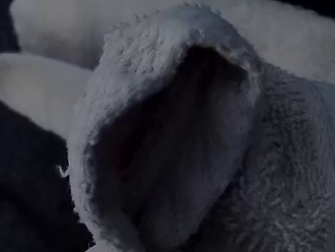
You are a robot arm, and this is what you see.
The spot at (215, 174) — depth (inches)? 5.2 inches
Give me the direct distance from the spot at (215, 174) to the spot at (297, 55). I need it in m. 0.100 meters
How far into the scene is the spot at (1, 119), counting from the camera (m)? 0.373 meters
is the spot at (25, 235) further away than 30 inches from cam No
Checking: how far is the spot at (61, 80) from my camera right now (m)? 0.264 meters
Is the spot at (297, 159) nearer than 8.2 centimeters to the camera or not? No
